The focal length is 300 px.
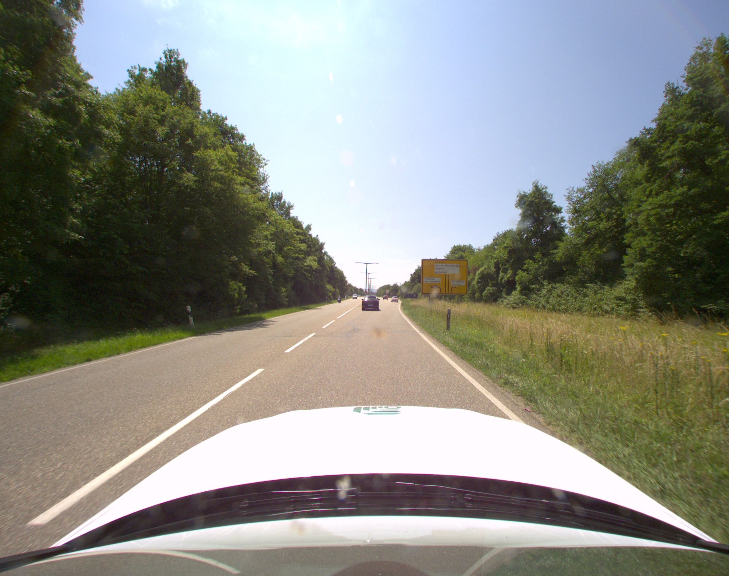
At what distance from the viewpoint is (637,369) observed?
14.4ft

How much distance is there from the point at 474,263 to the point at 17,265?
172 ft

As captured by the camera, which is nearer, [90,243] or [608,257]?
[90,243]

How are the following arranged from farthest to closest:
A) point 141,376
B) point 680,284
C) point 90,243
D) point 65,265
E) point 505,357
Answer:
1. point 680,284
2. point 90,243
3. point 65,265
4. point 505,357
5. point 141,376

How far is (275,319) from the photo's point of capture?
19.9 m

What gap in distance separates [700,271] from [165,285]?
29247 mm

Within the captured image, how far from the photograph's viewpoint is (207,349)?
8.76 m

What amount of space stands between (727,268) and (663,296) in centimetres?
410

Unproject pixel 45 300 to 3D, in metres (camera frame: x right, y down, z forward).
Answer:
(-11.74, 0.47, 11.26)

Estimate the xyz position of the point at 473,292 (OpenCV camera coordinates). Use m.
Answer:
(18.00, 0.78, 48.10)

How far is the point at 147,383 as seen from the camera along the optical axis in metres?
5.40

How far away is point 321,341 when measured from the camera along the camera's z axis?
972cm

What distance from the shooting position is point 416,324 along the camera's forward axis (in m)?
15.7

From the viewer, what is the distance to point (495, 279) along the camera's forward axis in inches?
1669

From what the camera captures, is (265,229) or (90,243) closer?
(90,243)

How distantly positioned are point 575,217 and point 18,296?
119 ft

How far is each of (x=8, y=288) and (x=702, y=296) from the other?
30163mm

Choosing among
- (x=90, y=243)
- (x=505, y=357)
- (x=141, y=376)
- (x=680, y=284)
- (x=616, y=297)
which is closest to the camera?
(x=141, y=376)

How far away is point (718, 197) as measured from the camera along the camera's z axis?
14.0 metres

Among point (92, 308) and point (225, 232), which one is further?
point (225, 232)

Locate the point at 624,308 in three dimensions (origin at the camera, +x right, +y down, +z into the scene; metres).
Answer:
(17.89, 1.43, 19.75)

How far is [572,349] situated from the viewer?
5.75 meters

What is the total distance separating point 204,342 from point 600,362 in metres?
10.8
